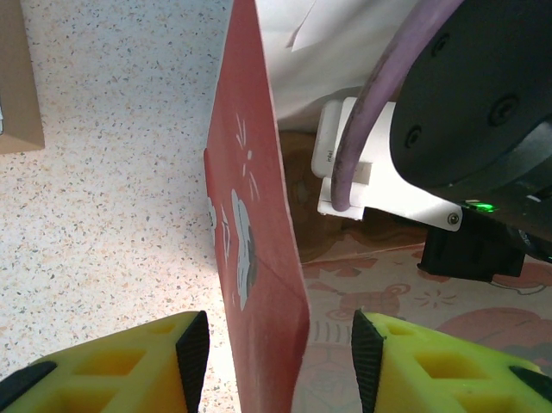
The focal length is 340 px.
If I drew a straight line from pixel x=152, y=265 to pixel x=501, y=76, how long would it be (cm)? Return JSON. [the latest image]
{"estimate_cm": 29.0}

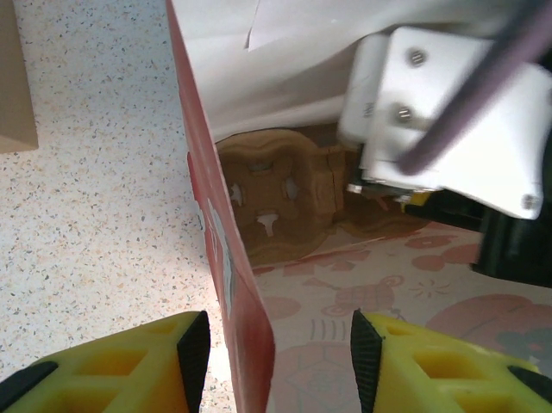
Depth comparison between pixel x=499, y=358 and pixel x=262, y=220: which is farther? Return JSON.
{"estimate": "pixel x=262, y=220"}

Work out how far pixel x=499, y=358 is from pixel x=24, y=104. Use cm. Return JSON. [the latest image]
{"estimate_cm": 33.7}

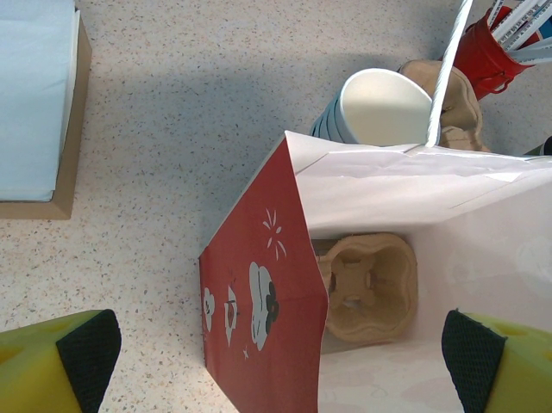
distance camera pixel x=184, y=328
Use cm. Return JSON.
{"estimate_cm": 32.8}

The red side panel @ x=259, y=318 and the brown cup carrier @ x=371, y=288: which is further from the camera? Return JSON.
{"estimate": "brown cup carrier"}

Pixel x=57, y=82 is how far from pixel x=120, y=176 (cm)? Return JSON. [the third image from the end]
{"estimate_cm": 9.5}

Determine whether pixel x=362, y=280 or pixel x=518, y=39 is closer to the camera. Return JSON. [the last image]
{"estimate": "pixel x=362, y=280"}

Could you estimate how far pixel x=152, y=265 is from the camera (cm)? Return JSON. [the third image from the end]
{"estimate_cm": 29.9}

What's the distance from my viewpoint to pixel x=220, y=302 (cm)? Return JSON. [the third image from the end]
{"estimate_cm": 30.9}

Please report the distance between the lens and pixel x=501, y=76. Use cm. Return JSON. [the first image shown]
{"estimate_cm": 6.5}

